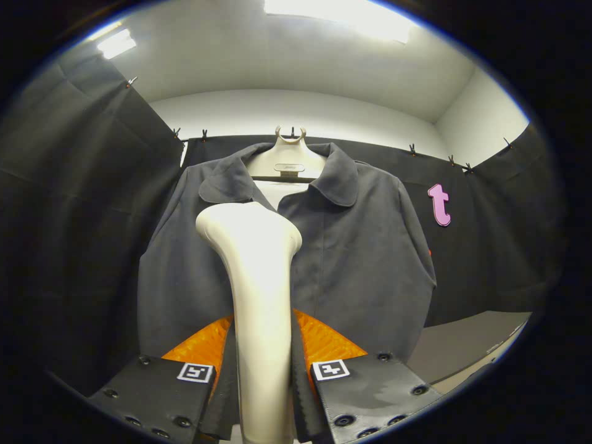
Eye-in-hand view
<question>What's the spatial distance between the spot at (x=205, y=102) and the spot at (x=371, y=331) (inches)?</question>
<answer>113.8 inches</answer>
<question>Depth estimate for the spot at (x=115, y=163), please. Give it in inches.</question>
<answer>21.2 inches</answer>
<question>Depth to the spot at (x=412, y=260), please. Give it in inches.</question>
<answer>10.5 inches</answer>
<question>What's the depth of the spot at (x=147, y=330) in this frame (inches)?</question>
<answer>7.1 inches</answer>
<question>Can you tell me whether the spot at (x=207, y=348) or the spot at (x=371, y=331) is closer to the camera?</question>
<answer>the spot at (x=207, y=348)</answer>
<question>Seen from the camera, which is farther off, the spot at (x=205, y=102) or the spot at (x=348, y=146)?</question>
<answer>the spot at (x=205, y=102)</answer>
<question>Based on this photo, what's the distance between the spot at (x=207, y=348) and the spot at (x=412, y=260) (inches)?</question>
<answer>11.6 inches</answer>
